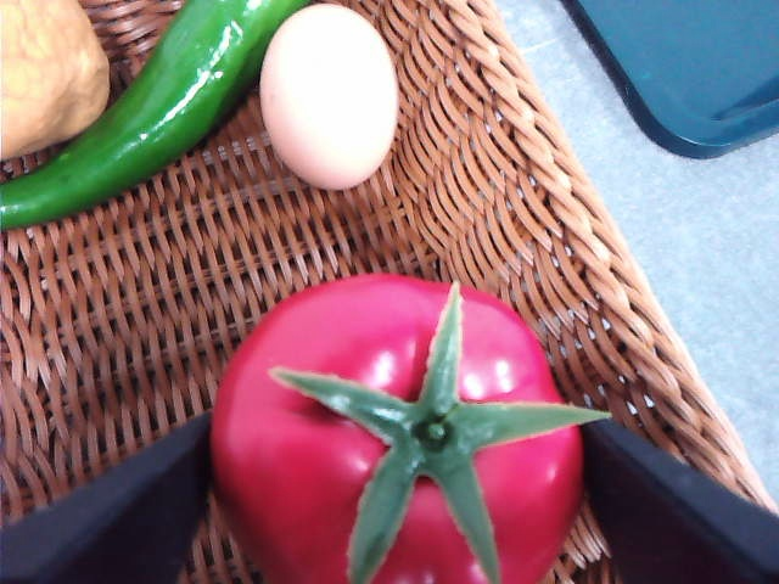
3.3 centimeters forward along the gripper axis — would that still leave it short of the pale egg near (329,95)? yes
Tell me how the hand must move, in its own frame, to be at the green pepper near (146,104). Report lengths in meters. The fingertips will meet the green pepper near (146,104) after a gripper-frame move of 0.081 meters to the left, 0.065 meters up and 0.081 meters forward.
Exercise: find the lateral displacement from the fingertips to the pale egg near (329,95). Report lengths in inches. Estimate: 0.8 inches to the left.
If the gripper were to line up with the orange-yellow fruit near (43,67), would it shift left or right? Left for the orange-yellow fruit near (43,67).
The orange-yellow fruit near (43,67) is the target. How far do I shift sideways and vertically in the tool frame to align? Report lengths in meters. Move 0.097 meters to the left and 0.076 meters up.
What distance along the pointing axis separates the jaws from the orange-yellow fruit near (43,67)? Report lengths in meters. Roughly 0.056 meters.
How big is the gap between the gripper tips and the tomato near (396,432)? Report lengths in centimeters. About 3.1 centimeters straight-line.
